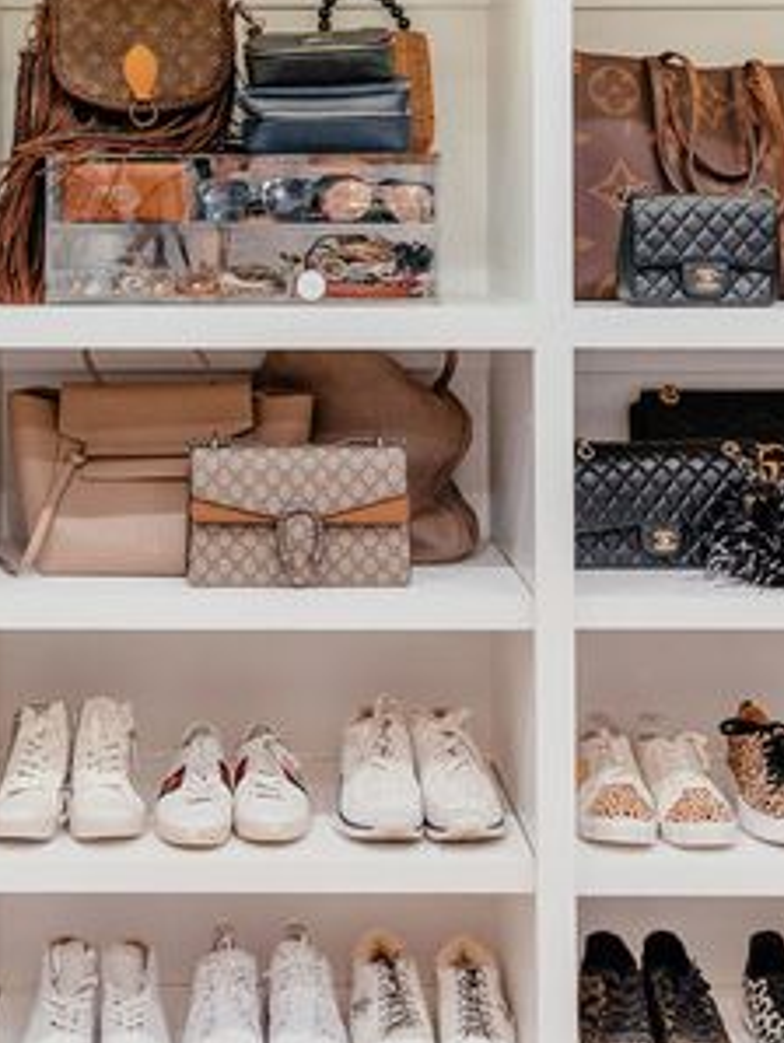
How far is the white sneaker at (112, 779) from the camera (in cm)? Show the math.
Opposite edges: (107, 697), (107, 844)
True size across the view ≈ 18.7 cm
Apparent size = 844 - 697 = 147 px
Focal length ≈ 1680 px
Depth = focal length × true size / apparent size = 1680 × 18.7 / 147 = 213.7 cm
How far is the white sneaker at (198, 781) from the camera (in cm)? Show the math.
Opposite edges: (196, 727), (191, 851)
True size across the view ≈ 15.5 cm
Apparent size = √((196 - 191)² + (851 - 727)²) = 124 px
Depth = focal length × true size / apparent size = 1680 × 15.5 / 124 = 210.0 cm
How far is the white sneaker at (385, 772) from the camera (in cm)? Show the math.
Opposite edges: (380, 698), (391, 845)
True size across the view ≈ 18.7 cm
Apparent size = √((391 - 380)² + (845 - 698)²) = 147 px
Depth = focal length × true size / apparent size = 1680 × 18.7 / 147 = 213.7 cm
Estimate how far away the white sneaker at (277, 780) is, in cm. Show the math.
Opposite edges: (270, 730), (270, 847)
True size across the view ≈ 14.8 cm
Apparent size = 847 - 730 = 117 px
Depth = focal length × true size / apparent size = 1680 × 14.8 / 117 = 212.5 cm
